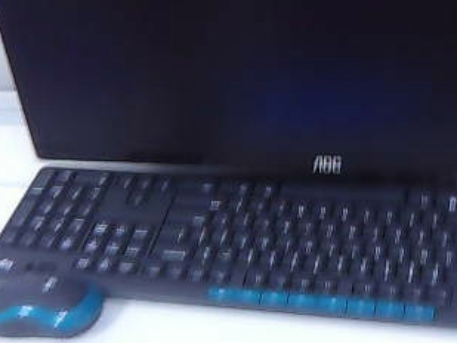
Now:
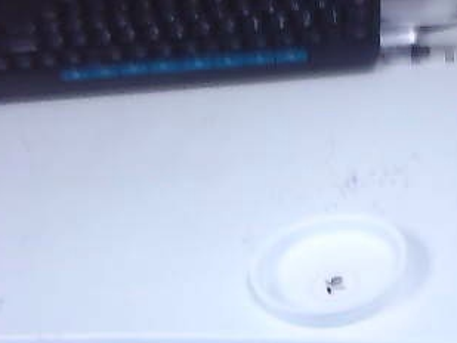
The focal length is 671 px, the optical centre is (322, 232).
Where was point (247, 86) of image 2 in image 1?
[374, 329]
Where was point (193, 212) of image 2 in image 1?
out of view
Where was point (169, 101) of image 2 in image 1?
[302, 334]
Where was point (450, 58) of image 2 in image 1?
out of view
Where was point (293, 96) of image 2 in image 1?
out of view
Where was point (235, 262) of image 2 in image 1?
out of view
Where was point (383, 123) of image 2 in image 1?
out of view
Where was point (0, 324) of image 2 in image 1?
out of view
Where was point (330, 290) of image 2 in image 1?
out of view
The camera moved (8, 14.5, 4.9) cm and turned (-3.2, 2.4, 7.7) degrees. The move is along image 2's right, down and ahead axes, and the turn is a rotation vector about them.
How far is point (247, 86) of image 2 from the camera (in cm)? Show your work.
In image 1: (374, 329)
Lens distortion: small
Without the rotation = (374, 329) rotated by (3.2, -2.4, -7.7) degrees = (356, 285)
Shift in y = 285 - 86 = 199 px
Pixels from centre = 285 - 232 = 53 px
Depth = (focal length * move down - pixels from centre * move ahead) / shift = (671 * 14.5 - 53 * 4.9) / 199 = (9729.5 - 259.7) / 199 = 9469.8 / 199 = 47.6 cm
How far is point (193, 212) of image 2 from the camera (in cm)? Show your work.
In image 1: out of view, so can't triangulate
Depth ≈ 35.0 cm
